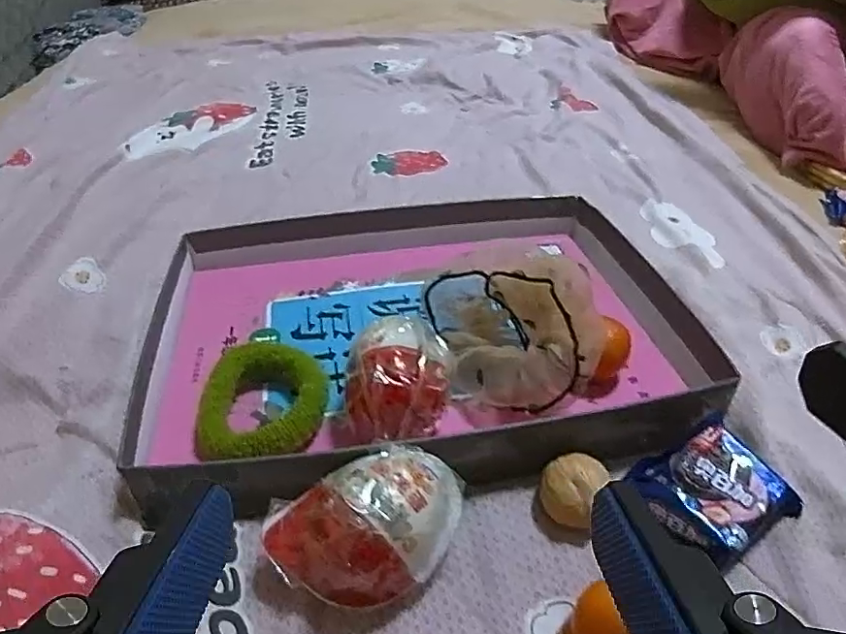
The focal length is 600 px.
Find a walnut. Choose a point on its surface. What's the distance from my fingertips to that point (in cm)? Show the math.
Where the fingertips would meet: at (416, 486), depth ≈ 13.1 cm
Walnut: at (575, 491), depth ≈ 24.5 cm
Forward = object depth - fingertip depth = 24.5 - 13.1 = 11.4 cm
Right of the fingertips ≈ 6.8 cm
Down from the fingertips ≈ 3.4 cm
Total distance = √(forward² + right² + down²) = √(11.4² + 6.8² + 3.4²) = 13.7 cm
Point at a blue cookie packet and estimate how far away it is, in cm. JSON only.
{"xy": [714, 491], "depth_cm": 24.2}
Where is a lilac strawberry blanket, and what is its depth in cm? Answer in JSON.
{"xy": [331, 103], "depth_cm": 68.2}
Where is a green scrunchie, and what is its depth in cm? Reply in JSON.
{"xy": [260, 398], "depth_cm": 31.3}
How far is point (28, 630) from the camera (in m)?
0.06
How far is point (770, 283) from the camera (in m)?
0.42
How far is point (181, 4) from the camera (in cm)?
152.2
